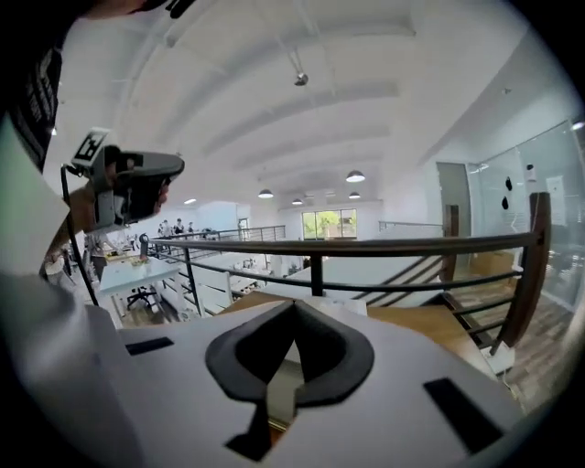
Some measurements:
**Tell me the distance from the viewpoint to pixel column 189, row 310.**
119 cm

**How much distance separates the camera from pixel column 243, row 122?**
294 cm

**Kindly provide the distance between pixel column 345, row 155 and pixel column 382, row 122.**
201 cm

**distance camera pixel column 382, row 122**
278 cm

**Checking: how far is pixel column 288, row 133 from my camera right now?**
361 cm

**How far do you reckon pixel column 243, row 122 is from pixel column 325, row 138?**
251 cm

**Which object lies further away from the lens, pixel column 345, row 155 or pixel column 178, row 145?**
pixel column 345, row 155

